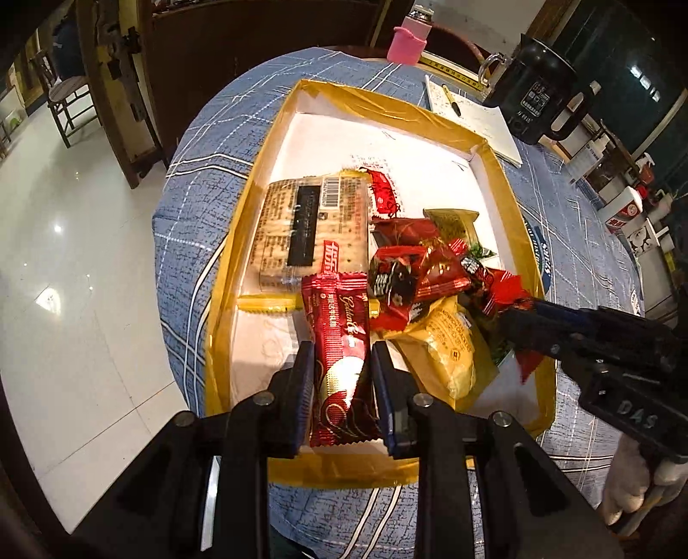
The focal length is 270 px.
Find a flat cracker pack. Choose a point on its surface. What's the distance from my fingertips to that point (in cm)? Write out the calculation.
Where the fingertips would meet: at (340, 352), depth ~ 13.1 cm
Flat cracker pack: at (309, 223), depth ~ 15.3 cm
Ahead = object depth - fingertip depth = 15.3 - 13.1 = 2.2 cm
Right of the fingertips ~ -1.8 cm
Down from the fingertips ~ -7.0 cm
Total distance = sqrt(ahead**2 + right**2 + down**2) = sqrt(2.2**2 + (-1.8)**2 + (-7.0)**2) = 7.6 cm
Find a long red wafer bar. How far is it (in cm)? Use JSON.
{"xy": [337, 344], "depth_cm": 12.0}
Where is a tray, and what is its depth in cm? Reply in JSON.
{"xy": [223, 275], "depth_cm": 11.7}
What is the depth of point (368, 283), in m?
0.147
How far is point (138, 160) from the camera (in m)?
0.907
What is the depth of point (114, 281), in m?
0.809
